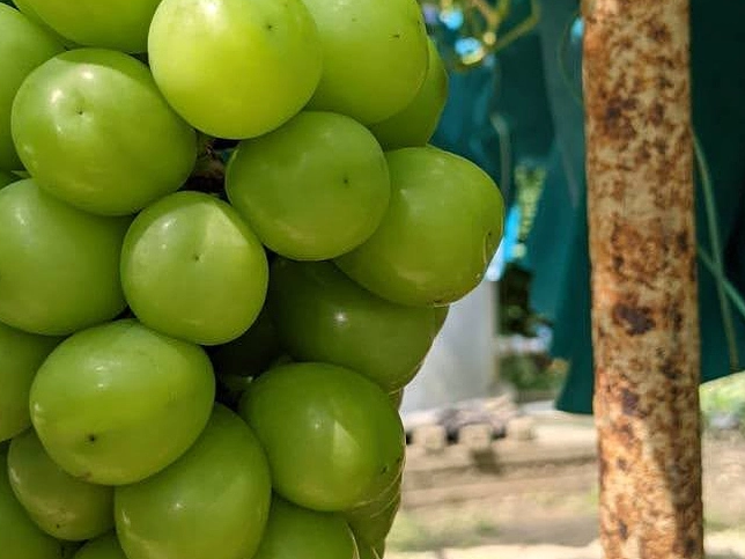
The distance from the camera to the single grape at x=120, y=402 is 10.7 in.
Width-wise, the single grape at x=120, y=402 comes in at 1.1 in.
